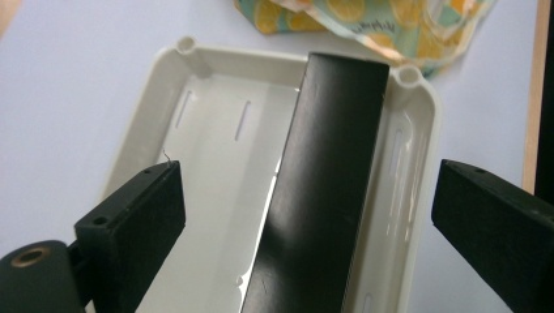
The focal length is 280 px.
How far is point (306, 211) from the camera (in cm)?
14.6
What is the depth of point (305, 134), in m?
0.156
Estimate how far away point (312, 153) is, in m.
0.153
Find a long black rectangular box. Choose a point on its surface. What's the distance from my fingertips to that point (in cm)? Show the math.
Where the fingertips would meet: pixel (301, 175), depth ≈ 11.4 cm
Long black rectangular box: pixel (324, 189), depth ≈ 14.7 cm
Ahead = object depth - fingertip depth = 14.7 - 11.4 = 3.3 cm
Right of the fingertips ≈ 1.5 cm
Down from the fingertips ≈ 1.0 cm
Total distance = √(ahead² + right² + down²) = √(3.3² + 1.5² + 1.0²) = 3.8 cm
